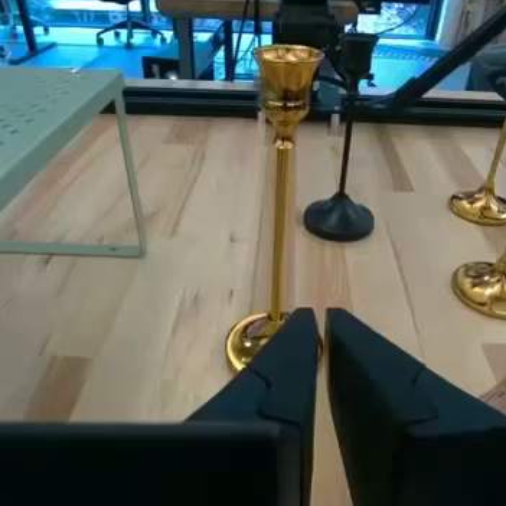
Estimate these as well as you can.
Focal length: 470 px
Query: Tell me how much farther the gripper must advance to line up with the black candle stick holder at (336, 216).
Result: about 13.3 inches
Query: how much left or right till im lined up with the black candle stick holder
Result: right: 1.7 inches
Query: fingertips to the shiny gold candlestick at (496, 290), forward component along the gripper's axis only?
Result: about 9.5 inches
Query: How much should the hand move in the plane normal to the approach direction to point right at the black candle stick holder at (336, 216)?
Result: right: 1.7 inches / down: 2.6 inches
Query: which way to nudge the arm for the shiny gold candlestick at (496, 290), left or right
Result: right
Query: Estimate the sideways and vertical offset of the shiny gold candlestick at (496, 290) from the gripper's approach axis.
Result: right: 6.4 inches / down: 3.9 inches
